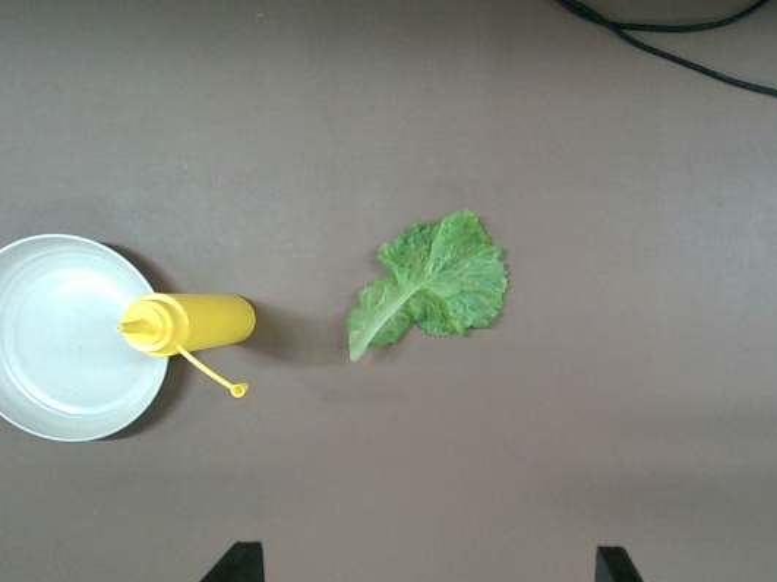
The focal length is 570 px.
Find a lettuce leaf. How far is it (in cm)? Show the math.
Position in the image: (444, 285)
Edges: (358, 297), (502, 262)
Size in pixels = √((502 − 358)² + (297 − 262)²) = 148 px
Real size ≈ 14.0 cm
Distance = focal length × real size ÷ size in pixels = 570 × 14.0 ÷ 148 = 53.9 cm
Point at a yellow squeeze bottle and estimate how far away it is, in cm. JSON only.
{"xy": [164, 325], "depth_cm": 40.5}
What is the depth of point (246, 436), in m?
0.57
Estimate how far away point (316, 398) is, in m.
0.56
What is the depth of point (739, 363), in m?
0.56
